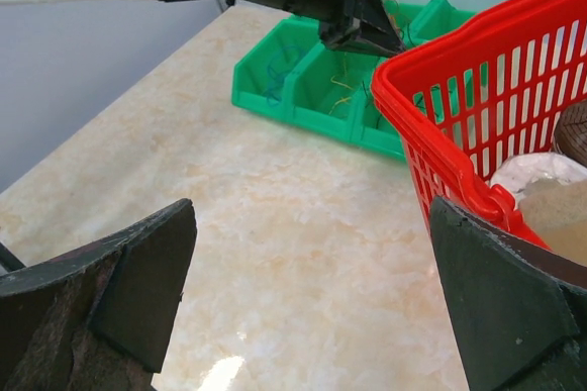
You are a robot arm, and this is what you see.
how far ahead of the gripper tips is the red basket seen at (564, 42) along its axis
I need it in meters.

0.214 m

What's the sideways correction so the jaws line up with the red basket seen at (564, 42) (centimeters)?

Right by 21.7 cm

